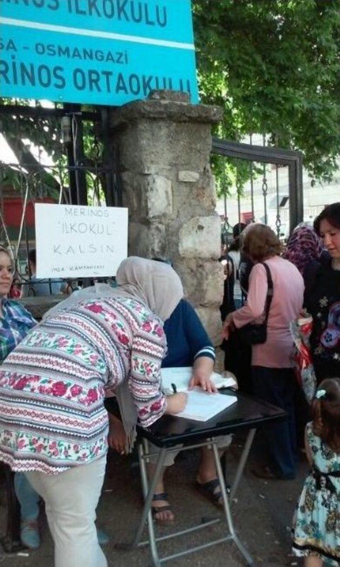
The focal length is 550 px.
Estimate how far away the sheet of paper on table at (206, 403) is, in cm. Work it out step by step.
Opposite edges: (185, 393), (236, 401)
Real size ≈ 22.0 cm
Size in the image = √((236 - 185)² + (401 - 393)²) = 52 px
Depth = focal length · real size / size in the image = 550 · 22.0 / 52 = 232.7 cm
